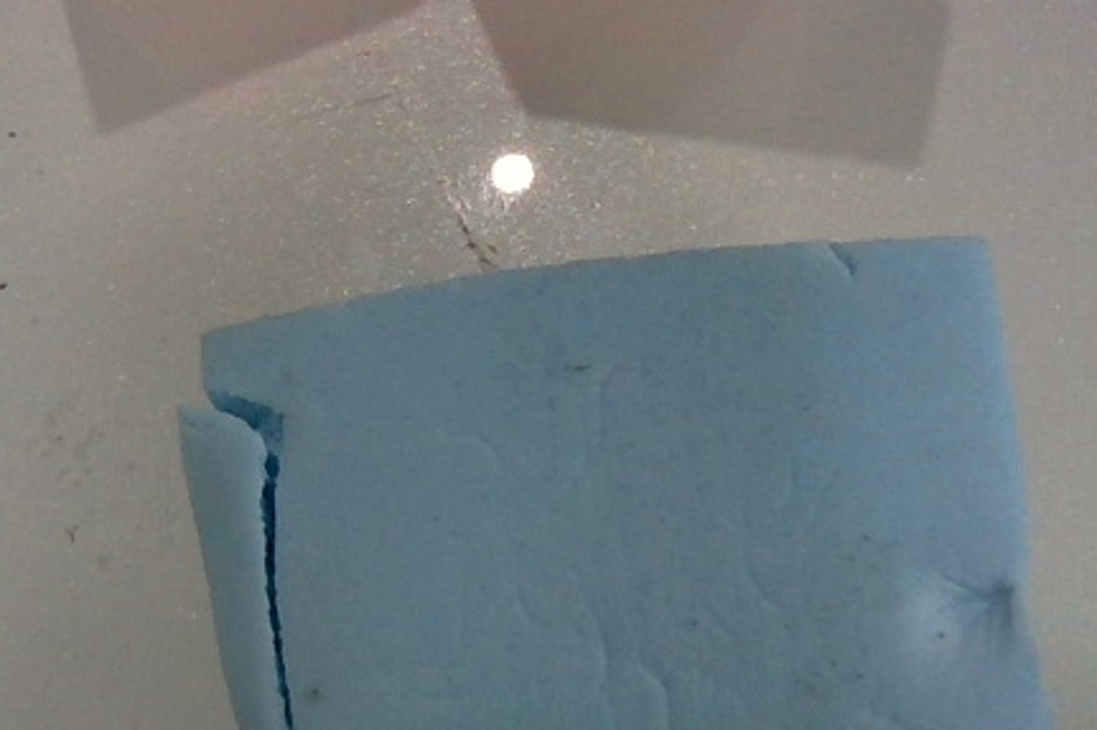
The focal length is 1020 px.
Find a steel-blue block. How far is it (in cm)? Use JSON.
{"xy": [650, 665], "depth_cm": 6.6}
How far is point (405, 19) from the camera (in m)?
0.17
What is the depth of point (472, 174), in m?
0.16
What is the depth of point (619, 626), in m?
0.07
